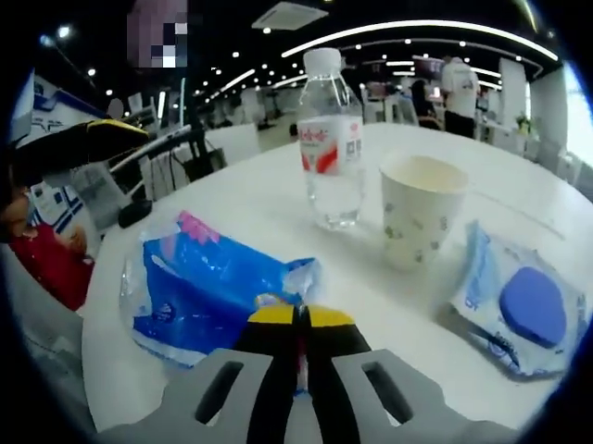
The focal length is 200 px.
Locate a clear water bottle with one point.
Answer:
(329, 147)

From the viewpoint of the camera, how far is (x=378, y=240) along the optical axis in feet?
0.586

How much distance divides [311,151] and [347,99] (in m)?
0.056

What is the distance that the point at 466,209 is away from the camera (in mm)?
189

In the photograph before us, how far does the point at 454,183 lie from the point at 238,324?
167 mm

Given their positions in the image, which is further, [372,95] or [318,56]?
[372,95]

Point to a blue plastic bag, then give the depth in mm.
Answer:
[208,292], 100 mm

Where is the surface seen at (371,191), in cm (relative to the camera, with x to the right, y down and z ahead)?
(9.8, -3.7, 26.0)

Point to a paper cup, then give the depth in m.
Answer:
(419, 208), 0.103 m

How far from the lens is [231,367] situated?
51mm

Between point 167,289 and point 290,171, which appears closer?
point 167,289

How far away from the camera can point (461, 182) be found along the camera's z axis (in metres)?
0.099

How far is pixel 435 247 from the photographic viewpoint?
0.118 meters

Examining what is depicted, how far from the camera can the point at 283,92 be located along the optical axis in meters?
4.166

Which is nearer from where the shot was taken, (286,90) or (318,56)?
(318,56)

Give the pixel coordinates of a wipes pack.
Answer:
[518, 305]

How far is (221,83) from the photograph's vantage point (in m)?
3.616

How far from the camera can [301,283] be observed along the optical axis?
0.412 feet

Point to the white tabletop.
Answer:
(518, 199)

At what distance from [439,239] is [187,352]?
7.30 inches

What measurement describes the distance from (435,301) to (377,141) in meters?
0.507

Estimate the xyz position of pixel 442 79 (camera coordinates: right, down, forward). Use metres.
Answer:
(2.048, -2.018, 1.724)
